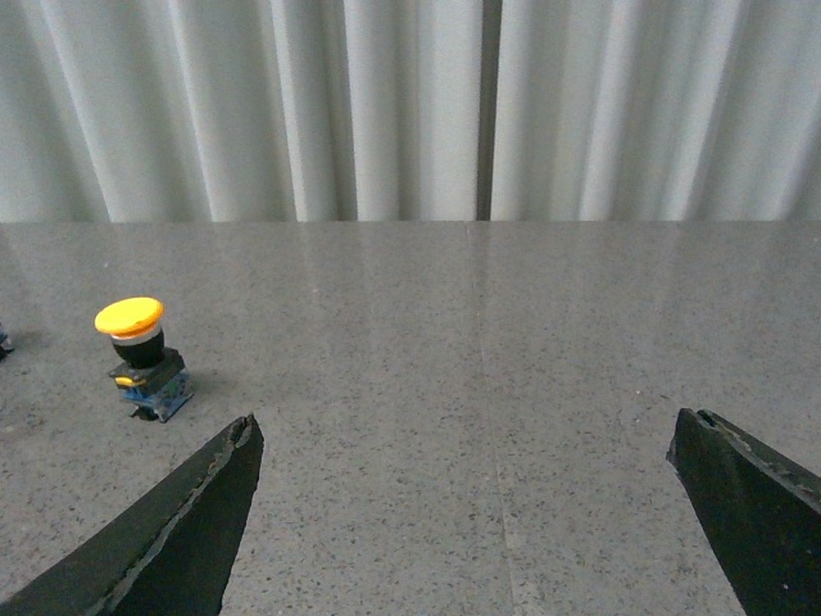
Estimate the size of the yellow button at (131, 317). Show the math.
True size ≈ 3.7 cm
Opposite edges: (96, 317), (159, 317)
Size in pixels = 159 − 96 = 63 px
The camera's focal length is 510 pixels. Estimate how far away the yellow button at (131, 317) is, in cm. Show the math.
Distance from the camera = focal length × true size ÷ size in pixels = 510 × 3.7 ÷ 63 = 30.0 cm
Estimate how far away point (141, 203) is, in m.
0.703
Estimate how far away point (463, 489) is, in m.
0.291
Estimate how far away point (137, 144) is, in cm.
66.7
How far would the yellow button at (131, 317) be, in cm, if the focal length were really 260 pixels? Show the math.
Distance from the camera = focal length × true size ÷ size in pixels = 260 × 3.7 ÷ 63 = 15.3 cm
